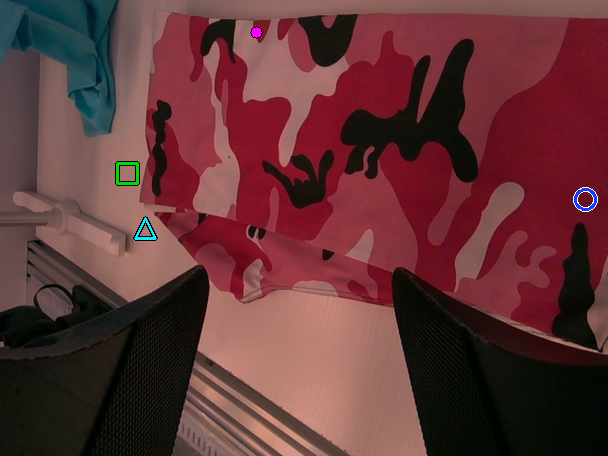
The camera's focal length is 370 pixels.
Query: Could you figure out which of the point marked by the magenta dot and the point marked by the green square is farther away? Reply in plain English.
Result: Between the point marked by the magenta dot and the point marked by the green square, the more distant from the lens is the point marked by the green square.
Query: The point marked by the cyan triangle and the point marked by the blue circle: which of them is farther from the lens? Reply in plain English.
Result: Seen from the camera, of the point marked by the cyan triangle and the point marked by the blue circle the further one is the point marked by the cyan triangle.
